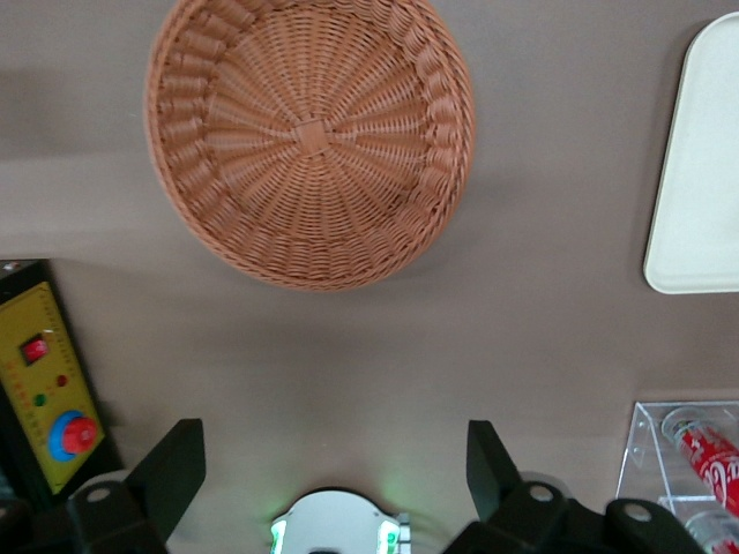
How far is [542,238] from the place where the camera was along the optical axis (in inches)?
18.86

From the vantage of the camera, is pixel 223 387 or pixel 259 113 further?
pixel 223 387

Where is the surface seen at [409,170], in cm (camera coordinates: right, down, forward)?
(3.6, -11.2, 44.3)

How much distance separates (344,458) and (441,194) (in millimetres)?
396

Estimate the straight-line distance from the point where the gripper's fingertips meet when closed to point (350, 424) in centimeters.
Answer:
45.0

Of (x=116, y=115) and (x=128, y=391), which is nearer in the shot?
(x=116, y=115)

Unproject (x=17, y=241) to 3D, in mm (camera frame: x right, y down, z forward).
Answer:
(-404, -47, 507)

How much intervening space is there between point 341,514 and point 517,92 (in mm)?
555

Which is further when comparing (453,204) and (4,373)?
(4,373)

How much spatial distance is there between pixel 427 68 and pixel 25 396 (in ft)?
1.72

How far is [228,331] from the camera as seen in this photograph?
544mm

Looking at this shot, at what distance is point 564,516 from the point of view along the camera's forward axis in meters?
0.10

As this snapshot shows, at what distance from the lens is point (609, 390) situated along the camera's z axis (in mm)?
553

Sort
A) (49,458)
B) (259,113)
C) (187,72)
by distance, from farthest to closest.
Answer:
(49,458) → (259,113) → (187,72)

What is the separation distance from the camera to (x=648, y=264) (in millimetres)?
479

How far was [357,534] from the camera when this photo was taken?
0.59 metres

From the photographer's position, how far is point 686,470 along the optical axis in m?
0.59

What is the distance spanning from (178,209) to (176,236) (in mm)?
76

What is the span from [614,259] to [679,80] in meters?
0.18

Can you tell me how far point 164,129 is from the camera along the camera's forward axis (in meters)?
0.41

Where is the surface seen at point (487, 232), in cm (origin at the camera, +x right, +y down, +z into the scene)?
(12.3, -5.4, 47.9)

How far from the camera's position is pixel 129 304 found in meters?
0.53

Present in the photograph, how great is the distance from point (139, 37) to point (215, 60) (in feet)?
0.26

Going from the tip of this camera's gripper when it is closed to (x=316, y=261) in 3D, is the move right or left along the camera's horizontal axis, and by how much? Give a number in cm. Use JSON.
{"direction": "left", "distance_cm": 4.6}

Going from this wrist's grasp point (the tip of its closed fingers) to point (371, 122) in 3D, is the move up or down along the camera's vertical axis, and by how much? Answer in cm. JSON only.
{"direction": "up", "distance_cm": 20.6}

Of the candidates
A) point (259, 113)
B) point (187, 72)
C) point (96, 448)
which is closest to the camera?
point (187, 72)

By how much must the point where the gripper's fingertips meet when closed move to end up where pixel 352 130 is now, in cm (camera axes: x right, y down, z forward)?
(-0.7, -20.0, 26.9)
